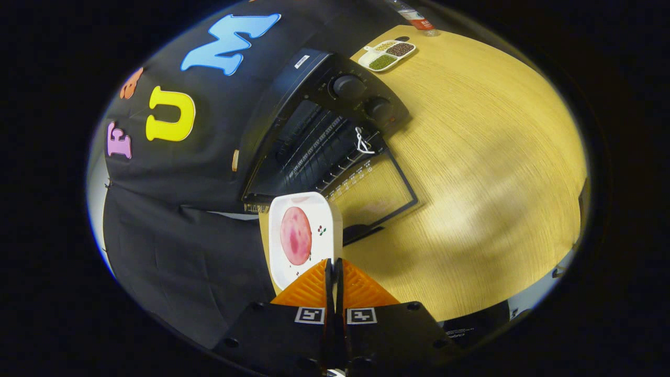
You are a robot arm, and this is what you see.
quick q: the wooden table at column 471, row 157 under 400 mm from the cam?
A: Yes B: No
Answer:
A
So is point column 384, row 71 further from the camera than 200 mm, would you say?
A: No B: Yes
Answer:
B
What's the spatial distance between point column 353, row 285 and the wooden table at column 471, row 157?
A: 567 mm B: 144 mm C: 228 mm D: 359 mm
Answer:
C
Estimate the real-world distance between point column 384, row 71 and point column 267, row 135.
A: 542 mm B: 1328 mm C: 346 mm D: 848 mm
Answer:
C
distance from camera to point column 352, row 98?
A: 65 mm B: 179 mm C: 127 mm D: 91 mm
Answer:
B
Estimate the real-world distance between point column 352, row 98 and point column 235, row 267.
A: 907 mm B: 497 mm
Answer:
A
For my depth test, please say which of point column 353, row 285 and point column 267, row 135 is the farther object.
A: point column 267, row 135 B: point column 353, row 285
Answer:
A
